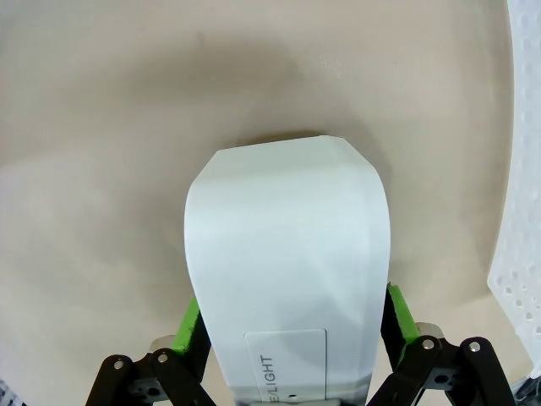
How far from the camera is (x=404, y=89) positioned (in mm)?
118

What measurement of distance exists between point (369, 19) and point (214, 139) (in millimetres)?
84

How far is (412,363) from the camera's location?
86mm

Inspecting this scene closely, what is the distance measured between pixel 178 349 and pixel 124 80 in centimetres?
11.1

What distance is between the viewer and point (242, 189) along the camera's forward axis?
78mm

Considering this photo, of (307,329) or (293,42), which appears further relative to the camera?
(293,42)

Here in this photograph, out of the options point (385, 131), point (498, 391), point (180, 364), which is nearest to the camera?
point (498, 391)

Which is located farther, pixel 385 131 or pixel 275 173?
pixel 385 131

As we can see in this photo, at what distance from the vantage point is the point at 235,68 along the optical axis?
11.2 cm

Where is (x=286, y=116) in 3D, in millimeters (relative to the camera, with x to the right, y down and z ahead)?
(4, -42, 122)

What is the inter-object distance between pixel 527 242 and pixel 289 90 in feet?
0.454

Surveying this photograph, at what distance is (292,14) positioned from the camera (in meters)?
0.103

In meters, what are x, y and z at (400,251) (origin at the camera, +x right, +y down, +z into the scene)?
(0.066, 0.018, 0.153)

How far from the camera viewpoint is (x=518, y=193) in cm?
12.4

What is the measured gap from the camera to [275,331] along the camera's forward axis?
8.4 cm

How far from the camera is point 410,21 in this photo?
0.104 meters

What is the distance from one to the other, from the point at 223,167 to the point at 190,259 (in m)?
0.031

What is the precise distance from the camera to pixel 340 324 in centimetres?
8.3

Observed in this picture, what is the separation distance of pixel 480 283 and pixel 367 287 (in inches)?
5.75

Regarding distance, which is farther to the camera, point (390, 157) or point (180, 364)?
point (390, 157)

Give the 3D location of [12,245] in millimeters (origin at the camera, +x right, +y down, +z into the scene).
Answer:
(-167, 17, 141)

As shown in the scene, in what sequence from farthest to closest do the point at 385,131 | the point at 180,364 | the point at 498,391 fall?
the point at 385,131 > the point at 180,364 > the point at 498,391

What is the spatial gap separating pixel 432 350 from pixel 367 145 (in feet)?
0.289
